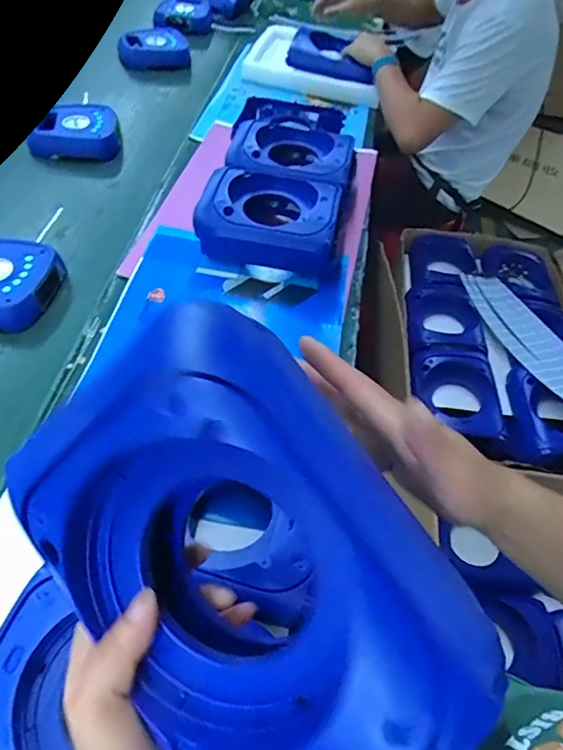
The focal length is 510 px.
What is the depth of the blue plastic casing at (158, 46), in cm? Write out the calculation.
Edges: (117, 50), (189, 46)
Real span: about 17.2 cm
Span in pixels = sqrt((189 - 117)^2 + (50 - 46)^2) = 72 px
Distance = focal length * real span / span in pixels = 510 * 17.2 / 72 = 121.8 cm
